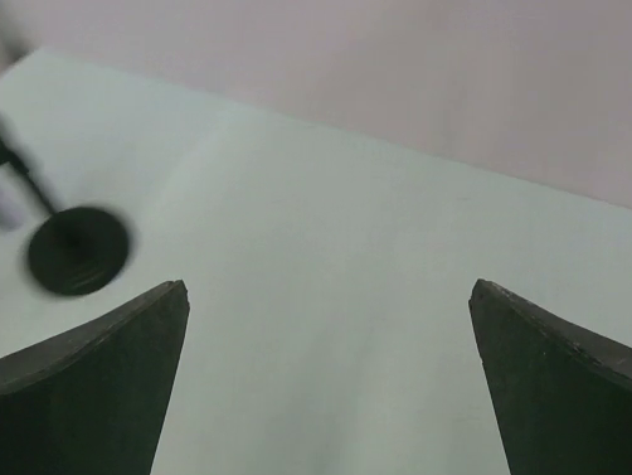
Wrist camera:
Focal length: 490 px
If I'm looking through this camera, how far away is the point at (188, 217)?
56.1 cm

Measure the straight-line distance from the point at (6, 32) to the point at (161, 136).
34.5 cm

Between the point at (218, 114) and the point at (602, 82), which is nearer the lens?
the point at (602, 82)

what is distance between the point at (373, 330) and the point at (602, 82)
32.3 cm

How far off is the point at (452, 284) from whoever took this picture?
49.8 cm

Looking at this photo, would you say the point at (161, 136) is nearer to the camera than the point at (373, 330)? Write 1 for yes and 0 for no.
0

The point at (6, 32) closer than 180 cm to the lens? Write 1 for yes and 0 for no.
1

